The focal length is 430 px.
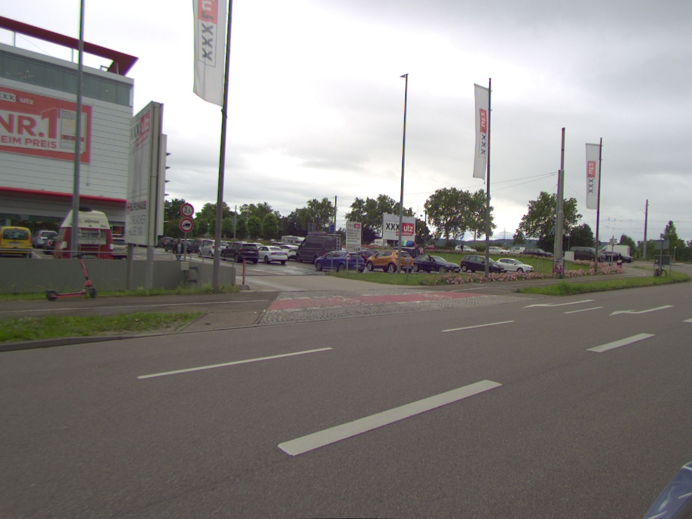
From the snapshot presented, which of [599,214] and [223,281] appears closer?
[223,281]

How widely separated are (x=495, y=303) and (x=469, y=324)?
5.95 metres

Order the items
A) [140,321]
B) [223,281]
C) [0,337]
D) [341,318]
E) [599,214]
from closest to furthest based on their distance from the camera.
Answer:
1. [0,337]
2. [140,321]
3. [341,318]
4. [223,281]
5. [599,214]

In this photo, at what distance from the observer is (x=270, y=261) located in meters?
35.5

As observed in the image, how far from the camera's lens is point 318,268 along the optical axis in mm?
29607

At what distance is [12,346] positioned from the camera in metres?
6.77

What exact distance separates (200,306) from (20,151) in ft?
207

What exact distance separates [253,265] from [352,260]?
25.1ft

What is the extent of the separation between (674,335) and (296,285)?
41.2 feet

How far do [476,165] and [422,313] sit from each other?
14390 mm

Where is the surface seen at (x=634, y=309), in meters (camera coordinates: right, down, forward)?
(9.09, 1.52, 13.42)

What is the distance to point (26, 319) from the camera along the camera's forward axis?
790 cm

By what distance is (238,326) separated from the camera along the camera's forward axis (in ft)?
30.0

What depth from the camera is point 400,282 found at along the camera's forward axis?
21.3 meters

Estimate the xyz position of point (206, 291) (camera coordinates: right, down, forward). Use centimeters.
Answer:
(-448, 100, 1388)

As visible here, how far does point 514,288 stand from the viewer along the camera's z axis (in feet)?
65.8

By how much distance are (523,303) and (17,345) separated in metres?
14.4

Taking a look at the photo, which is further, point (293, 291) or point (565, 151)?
point (565, 151)

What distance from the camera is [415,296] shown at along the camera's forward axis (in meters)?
16.0

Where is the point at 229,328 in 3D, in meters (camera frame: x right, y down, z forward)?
(-2.42, 1.37, 8.93)

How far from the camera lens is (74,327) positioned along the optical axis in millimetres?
7802

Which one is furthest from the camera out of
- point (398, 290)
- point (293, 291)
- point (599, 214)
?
point (599, 214)

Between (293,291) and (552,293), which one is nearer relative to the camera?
(293,291)
